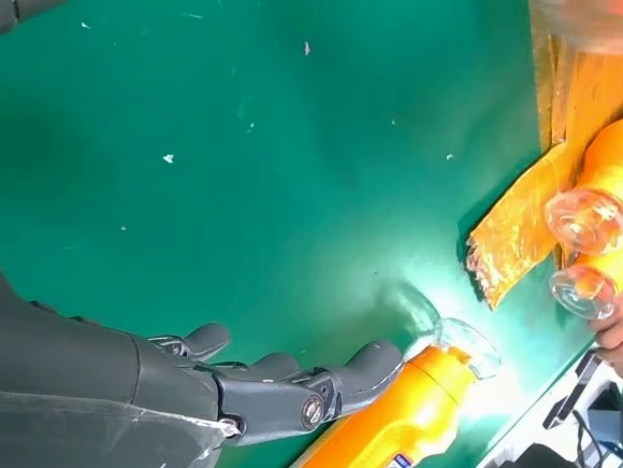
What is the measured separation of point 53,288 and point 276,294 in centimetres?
13.9

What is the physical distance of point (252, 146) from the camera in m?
0.25

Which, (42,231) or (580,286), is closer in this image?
(42,231)

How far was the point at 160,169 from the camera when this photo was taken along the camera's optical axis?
0.746 feet

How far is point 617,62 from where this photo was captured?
1.442 ft

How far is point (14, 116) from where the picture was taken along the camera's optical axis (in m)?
0.18

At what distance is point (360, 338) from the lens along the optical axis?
388 millimetres

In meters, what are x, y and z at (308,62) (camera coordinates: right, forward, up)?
(-0.002, 0.254, 0.093)

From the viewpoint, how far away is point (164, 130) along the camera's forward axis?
221 millimetres

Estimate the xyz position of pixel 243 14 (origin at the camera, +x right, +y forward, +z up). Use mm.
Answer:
(-33, 221, 105)

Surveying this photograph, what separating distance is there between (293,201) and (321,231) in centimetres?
3.6

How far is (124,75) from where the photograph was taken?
0.20 meters

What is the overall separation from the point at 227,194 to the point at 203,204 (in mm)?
15

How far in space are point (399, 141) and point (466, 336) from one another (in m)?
0.20

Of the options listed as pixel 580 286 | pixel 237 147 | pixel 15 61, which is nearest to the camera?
pixel 15 61

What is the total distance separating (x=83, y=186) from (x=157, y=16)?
3.26 inches

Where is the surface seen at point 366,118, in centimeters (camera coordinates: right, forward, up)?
(3.4, 29.4, 7.2)

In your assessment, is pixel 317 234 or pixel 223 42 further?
pixel 317 234

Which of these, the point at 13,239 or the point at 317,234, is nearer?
the point at 13,239

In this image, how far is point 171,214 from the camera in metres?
0.24

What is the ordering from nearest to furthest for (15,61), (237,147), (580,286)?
(15,61)
(237,147)
(580,286)

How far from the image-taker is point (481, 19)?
319mm
